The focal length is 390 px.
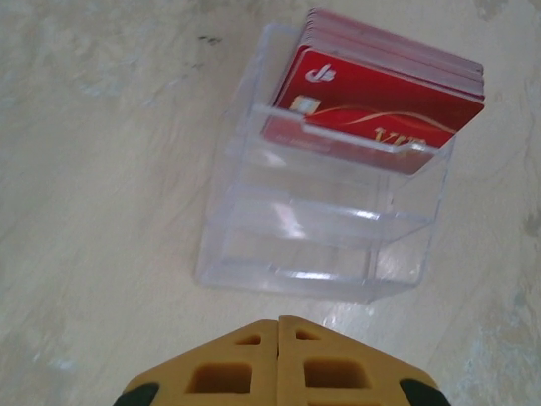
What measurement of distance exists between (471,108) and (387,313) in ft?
0.439

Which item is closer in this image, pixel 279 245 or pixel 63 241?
pixel 63 241

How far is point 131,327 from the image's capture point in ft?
0.649

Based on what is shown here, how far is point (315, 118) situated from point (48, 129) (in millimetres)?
130

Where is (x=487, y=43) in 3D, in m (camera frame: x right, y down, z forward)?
(0.154, -0.113, 0.269)

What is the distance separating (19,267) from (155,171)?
78mm

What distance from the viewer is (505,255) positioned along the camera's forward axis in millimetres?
267

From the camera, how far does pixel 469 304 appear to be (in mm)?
257

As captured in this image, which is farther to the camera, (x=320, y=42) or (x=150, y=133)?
(x=150, y=133)

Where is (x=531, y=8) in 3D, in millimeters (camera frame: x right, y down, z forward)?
(194, -145, 281)

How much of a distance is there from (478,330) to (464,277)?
0.124 ft

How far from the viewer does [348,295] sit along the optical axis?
0.232m

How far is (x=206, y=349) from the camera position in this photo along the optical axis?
7.7 centimetres

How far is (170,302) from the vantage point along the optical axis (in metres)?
0.204

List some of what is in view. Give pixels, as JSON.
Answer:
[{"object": "clear case", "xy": [307, 246]}]

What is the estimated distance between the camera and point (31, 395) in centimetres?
18.5

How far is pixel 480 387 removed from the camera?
258 mm

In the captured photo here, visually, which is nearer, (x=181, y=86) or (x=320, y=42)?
(x=320, y=42)
